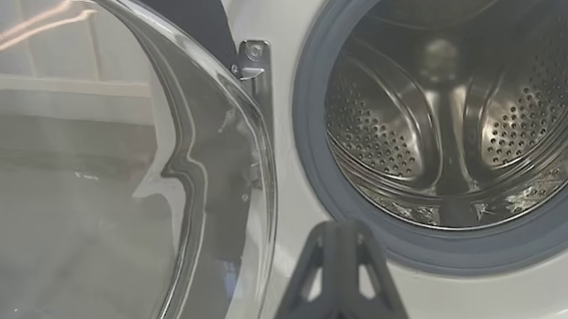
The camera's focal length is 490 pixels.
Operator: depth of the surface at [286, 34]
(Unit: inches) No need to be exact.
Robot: 16 inches
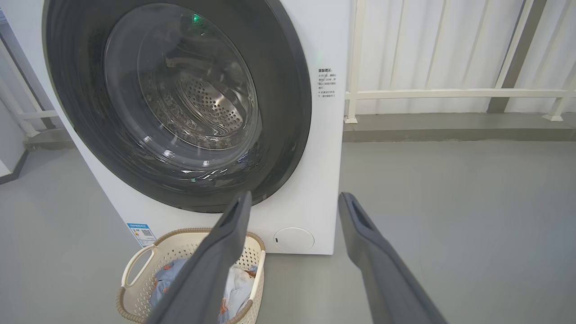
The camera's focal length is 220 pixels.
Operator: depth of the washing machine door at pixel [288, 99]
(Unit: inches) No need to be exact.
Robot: 13 inches
